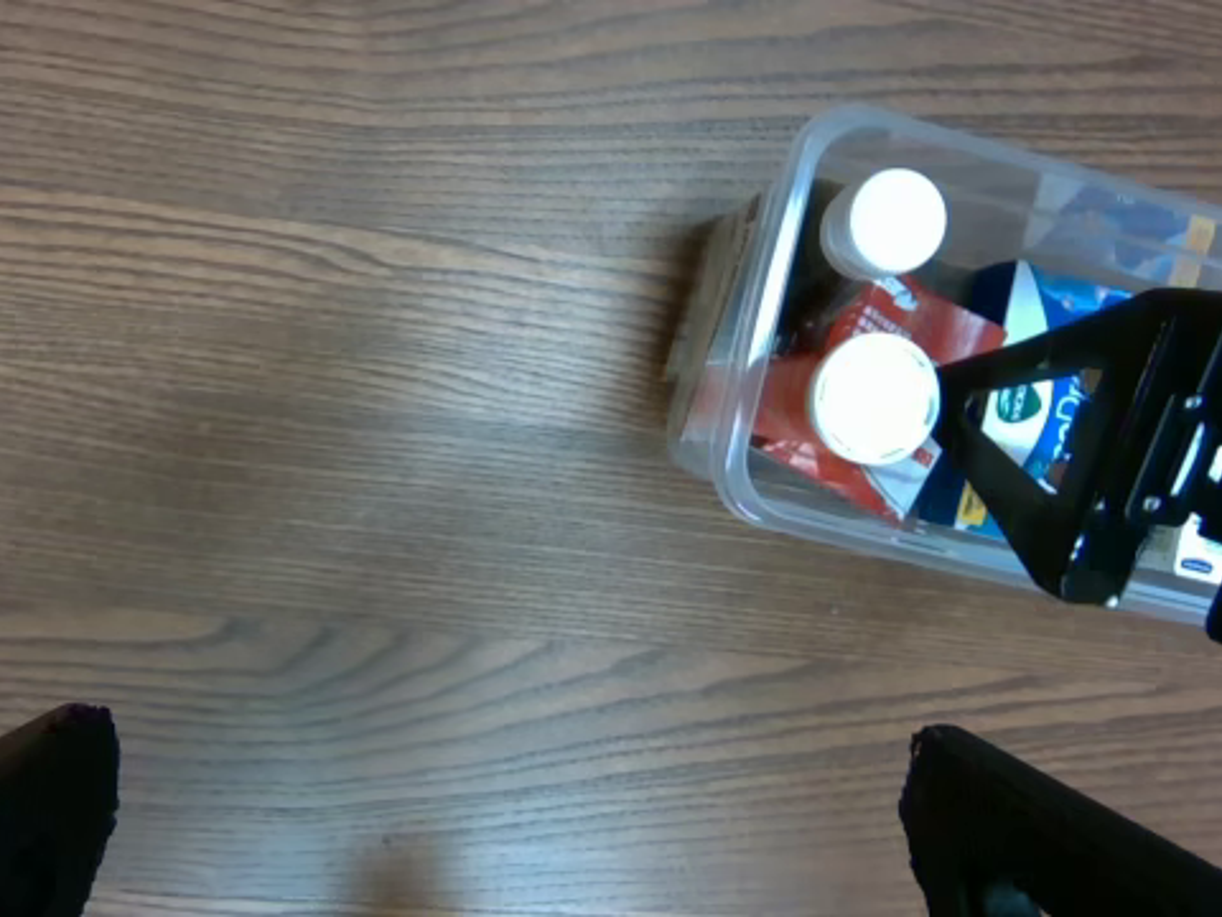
Find the true width of the white ribbed cap at pixel (874, 385). Report lengths in centimeters.
approximately 3.4 cm
